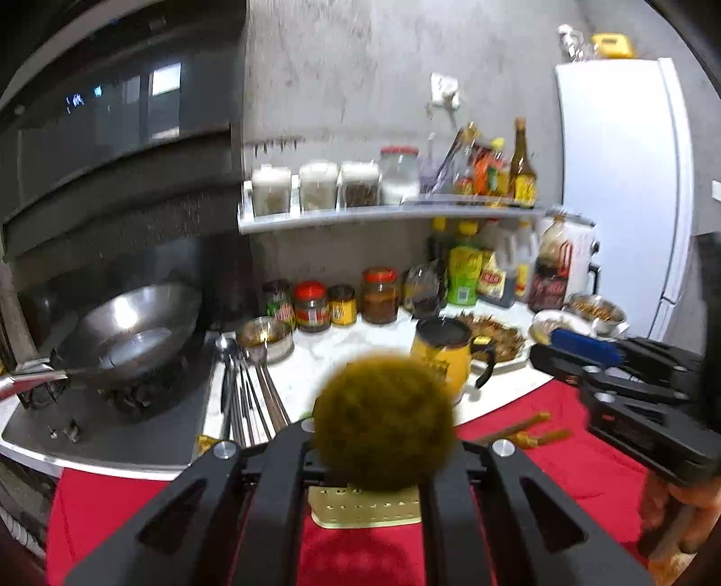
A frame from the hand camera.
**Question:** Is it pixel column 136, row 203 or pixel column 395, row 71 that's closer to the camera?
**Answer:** Pixel column 136, row 203.

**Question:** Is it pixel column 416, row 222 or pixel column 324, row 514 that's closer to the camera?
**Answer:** Pixel column 324, row 514.

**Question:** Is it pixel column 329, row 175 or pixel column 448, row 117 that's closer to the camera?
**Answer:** Pixel column 329, row 175.

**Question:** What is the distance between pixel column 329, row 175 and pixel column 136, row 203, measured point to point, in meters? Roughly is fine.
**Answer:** Approx. 0.45 metres.

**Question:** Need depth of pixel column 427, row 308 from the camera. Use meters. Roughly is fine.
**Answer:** Approx. 0.71 metres.

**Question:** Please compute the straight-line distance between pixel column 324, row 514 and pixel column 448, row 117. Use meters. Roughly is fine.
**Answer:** Approx. 0.87 metres.

